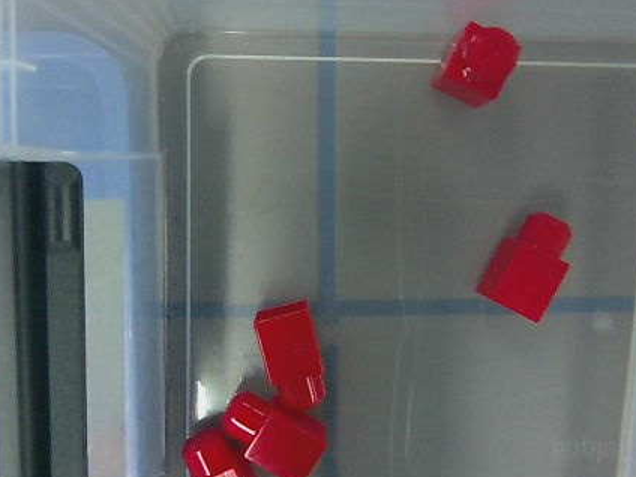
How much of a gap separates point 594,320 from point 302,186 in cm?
19.0

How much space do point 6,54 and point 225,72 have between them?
17.7 cm

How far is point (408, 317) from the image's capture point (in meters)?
0.410

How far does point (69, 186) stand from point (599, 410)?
13.19 inches

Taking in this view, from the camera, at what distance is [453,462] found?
419mm

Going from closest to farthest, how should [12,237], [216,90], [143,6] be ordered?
[12,237]
[143,6]
[216,90]

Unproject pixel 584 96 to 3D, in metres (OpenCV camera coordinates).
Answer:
(0.151, -0.080, 0.400)

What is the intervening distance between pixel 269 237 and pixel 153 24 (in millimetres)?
131

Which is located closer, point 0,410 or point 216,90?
point 0,410

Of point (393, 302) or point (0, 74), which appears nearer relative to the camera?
point (0, 74)

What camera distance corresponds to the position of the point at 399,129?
400 mm

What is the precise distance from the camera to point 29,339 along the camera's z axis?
9.15 inches

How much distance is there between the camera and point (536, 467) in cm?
42.1

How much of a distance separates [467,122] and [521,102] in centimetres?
3.2

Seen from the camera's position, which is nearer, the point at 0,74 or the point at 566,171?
the point at 0,74

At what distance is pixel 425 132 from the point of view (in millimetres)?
400

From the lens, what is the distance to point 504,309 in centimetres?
41.1

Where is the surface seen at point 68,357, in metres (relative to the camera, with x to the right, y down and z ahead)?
(-0.087, 0.042, 0.240)

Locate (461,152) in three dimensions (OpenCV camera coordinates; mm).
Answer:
(82, -49, 402)

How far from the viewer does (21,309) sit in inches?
9.03

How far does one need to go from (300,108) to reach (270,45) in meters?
0.039

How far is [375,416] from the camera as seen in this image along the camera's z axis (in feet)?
1.358

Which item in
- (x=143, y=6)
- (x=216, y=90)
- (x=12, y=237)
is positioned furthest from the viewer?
(x=216, y=90)
